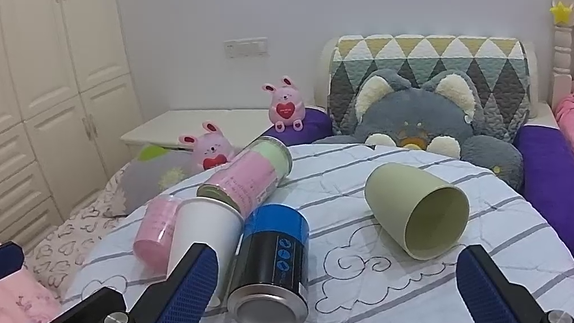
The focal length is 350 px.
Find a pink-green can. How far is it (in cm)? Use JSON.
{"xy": [258, 169], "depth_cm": 43.3}
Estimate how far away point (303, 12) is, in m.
1.337
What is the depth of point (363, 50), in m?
1.177
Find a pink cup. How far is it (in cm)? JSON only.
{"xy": [158, 225], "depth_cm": 33.8}
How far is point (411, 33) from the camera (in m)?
1.215
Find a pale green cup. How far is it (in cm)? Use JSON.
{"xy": [409, 194], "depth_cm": 31.7}
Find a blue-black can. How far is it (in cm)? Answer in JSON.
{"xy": [268, 281], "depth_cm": 24.6}
